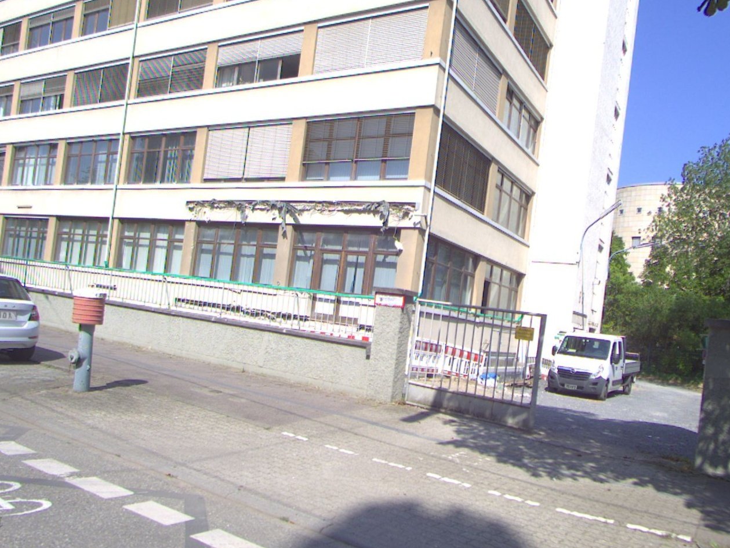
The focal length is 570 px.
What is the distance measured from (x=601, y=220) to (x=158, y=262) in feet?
78.1

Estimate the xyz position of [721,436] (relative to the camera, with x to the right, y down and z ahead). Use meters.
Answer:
(4.51, 1.97, 6.83)

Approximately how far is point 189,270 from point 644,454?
22.5 metres

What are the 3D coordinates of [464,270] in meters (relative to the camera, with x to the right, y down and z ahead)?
(4.25, -0.13, 24.05)

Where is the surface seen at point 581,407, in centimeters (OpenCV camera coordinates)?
(585, 345, 1489)

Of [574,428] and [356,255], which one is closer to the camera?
[574,428]

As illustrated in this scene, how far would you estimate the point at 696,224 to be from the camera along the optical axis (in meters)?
32.1

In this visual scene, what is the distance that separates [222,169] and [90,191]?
31.8 feet

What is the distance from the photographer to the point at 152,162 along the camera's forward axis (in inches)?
1396

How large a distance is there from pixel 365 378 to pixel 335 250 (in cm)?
1284

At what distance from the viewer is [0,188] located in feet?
122

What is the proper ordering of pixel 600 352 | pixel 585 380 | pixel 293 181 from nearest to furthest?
pixel 585 380 → pixel 600 352 → pixel 293 181

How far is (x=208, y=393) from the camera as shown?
9.08m

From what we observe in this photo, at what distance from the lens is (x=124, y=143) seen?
3067 cm

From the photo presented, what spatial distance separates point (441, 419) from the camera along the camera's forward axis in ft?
29.2

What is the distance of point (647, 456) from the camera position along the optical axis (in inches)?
311

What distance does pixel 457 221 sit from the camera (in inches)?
889

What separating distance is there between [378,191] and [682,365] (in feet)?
88.4

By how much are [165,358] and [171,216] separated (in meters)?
16.7

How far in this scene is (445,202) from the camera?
2162cm

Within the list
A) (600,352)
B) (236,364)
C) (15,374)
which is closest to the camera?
(15,374)

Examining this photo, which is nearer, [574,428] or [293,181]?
[574,428]

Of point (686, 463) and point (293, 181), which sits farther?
point (293, 181)
